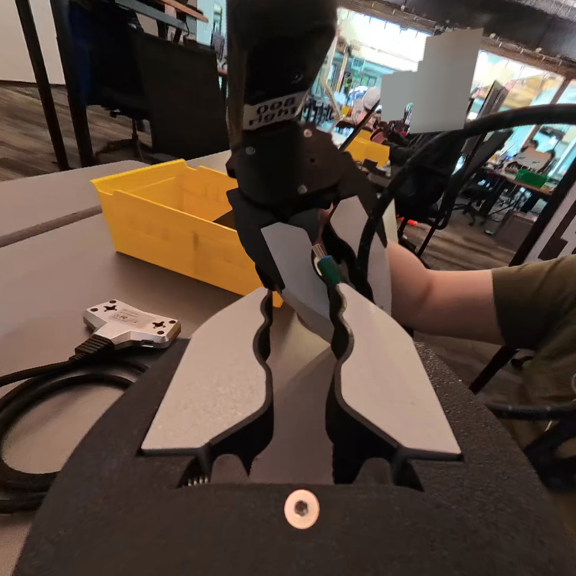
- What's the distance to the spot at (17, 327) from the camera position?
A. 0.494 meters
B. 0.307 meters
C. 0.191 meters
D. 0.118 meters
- B. 0.307 meters
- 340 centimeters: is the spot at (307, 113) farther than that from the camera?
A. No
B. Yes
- B. Yes
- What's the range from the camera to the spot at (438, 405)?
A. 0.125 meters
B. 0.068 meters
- B. 0.068 meters
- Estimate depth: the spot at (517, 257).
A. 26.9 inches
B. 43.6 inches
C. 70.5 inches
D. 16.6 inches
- A. 26.9 inches
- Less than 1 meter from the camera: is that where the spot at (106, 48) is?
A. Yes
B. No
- B. No
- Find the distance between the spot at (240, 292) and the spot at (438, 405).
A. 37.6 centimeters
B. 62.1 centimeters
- A. 37.6 centimeters
